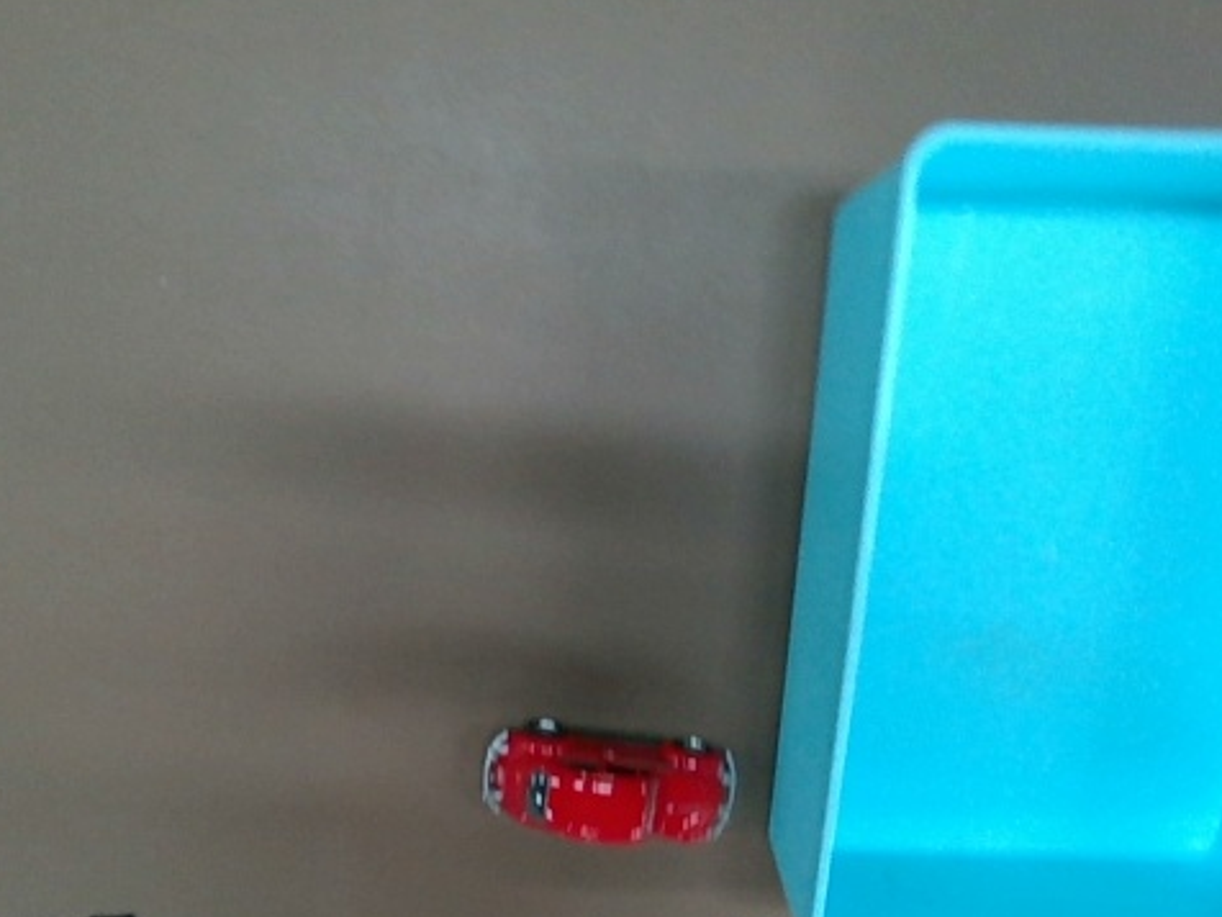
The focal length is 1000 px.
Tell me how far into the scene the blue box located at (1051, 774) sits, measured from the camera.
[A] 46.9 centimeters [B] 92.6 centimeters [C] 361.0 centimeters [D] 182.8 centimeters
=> [A] 46.9 centimeters
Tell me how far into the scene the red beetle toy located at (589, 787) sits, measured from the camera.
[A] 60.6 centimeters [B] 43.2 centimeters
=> [B] 43.2 centimeters
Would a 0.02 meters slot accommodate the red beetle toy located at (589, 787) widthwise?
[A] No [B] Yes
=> [A] No
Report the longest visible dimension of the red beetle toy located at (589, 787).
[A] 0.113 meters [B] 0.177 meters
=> [A] 0.113 meters
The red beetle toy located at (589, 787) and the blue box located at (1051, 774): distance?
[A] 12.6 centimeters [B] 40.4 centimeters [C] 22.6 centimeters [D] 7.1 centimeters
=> [C] 22.6 centimeters
